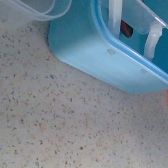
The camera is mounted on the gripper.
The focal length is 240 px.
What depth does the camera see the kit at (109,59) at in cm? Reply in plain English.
Looks like 21.0 cm.
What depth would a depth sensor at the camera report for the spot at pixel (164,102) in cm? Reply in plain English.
Its depth is about 35.9 cm.
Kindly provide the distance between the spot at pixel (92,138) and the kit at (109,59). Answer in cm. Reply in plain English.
Roughly 8.5 cm in a straight line.
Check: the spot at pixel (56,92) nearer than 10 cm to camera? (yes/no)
no
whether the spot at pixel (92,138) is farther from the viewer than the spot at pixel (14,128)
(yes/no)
yes
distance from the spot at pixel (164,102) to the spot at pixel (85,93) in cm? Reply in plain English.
About 16.3 cm apart.
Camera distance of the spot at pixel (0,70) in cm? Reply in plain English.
About 19.3 cm from the camera.
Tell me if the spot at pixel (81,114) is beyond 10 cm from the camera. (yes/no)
yes
